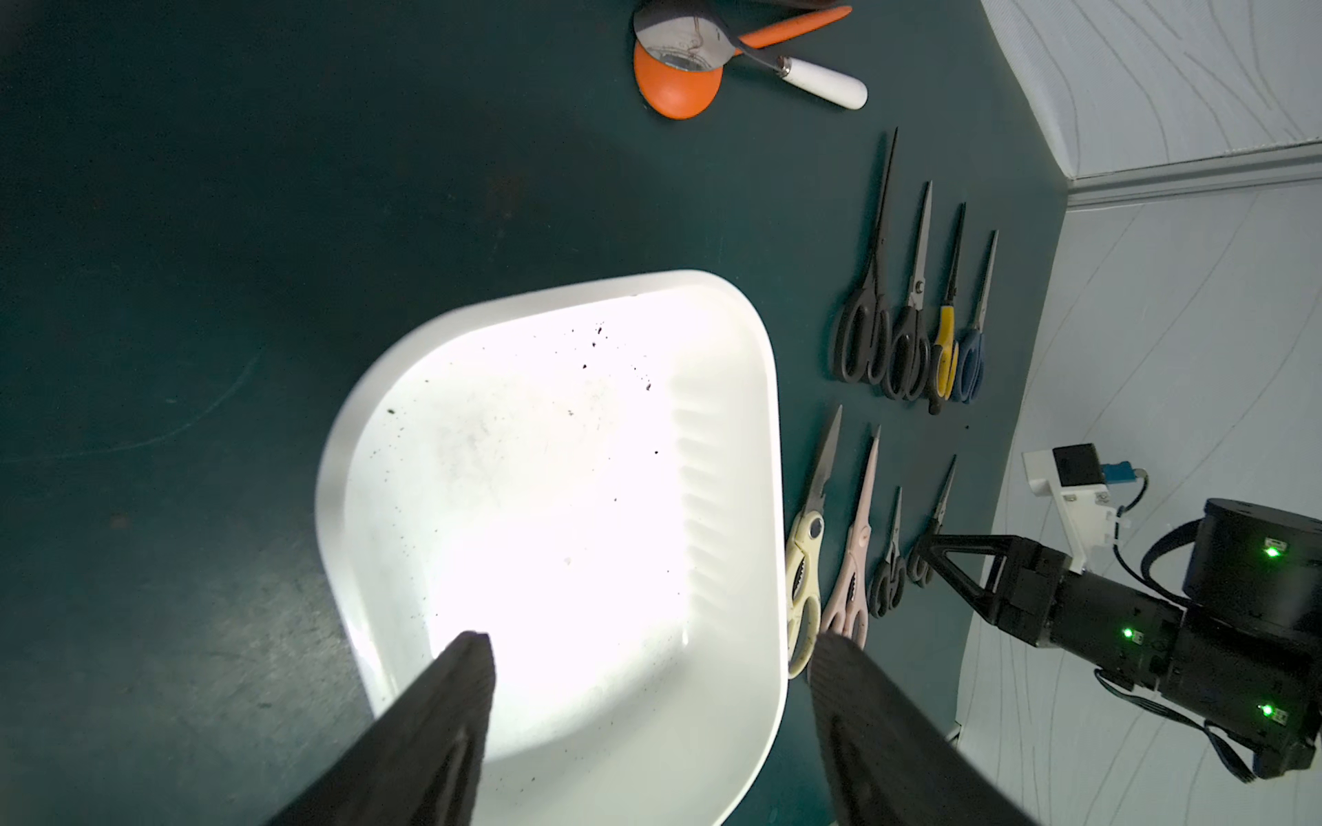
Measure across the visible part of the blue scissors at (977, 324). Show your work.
Real span ≈ 16.1 cm
Edge pixels: (963, 403), (995, 232)
Span in the image = √((995 - 963)² + (403 - 232)²) = 174 px
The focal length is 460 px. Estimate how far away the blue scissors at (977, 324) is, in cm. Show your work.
Distance = focal length × real span / span in the image = 460 × 16.1 / 174 = 42.6 cm
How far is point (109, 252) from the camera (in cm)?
12.0
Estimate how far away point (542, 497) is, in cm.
20.2
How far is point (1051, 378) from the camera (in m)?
0.587
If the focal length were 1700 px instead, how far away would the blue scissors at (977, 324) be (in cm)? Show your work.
Distance = focal length × real span / span in the image = 1700 × 16.1 / 174 = 157.3 cm
